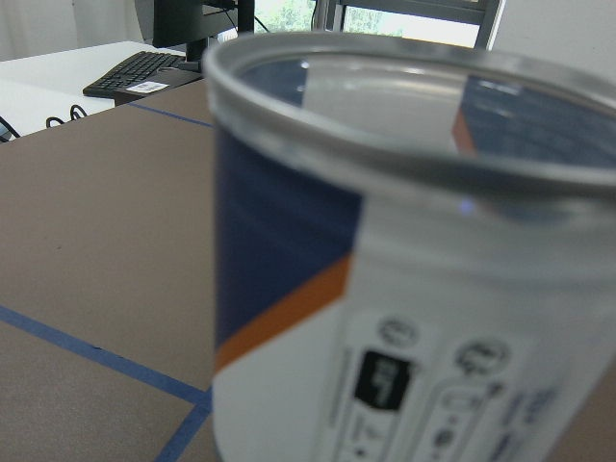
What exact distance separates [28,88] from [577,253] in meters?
1.188

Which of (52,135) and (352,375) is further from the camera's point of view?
(52,135)

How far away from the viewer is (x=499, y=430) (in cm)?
14.6

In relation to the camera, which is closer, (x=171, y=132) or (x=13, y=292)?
(x=13, y=292)

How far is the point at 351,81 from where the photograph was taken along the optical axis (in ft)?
0.567

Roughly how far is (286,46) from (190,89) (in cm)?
69.3

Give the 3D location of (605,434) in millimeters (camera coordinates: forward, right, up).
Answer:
(273, 183, -124)

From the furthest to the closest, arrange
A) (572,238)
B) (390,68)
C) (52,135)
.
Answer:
(52,135) → (390,68) → (572,238)

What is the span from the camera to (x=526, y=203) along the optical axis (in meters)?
0.088

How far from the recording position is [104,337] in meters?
0.293

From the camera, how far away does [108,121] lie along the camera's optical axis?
613mm

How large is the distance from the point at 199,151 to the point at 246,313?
49.0 cm

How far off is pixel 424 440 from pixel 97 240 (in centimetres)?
33.2

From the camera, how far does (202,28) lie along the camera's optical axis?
3.413 feet

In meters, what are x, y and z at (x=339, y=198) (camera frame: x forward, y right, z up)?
(0.089, 0.006, 0.007)

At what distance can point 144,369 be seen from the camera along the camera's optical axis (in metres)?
0.275

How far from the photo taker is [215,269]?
36.6 cm

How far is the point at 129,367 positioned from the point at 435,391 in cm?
21.3

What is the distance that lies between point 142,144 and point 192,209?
0.173m

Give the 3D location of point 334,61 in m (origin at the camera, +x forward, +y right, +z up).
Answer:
(0.166, 0.010, 0.064)

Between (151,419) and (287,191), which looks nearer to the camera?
(287,191)

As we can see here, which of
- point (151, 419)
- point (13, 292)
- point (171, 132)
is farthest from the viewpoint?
point (171, 132)

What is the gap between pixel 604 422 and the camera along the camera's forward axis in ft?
0.922
